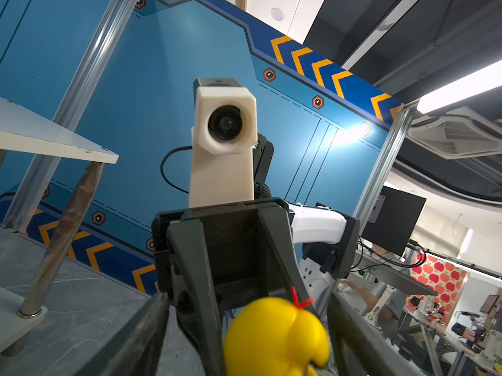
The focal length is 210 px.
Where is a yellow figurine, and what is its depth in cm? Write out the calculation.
Position in the image: (277, 337)
Edges: (227, 331), (325, 331)
Span in the image = 325 - 227 = 98 px
Physical span ≈ 3.3 cm
Distance = focal length * physical span / span in the image = 210 * 3.3 / 98 = 7.1 cm
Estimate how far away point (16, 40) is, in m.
0.50
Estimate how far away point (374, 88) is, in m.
0.77
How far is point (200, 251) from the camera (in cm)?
11.3
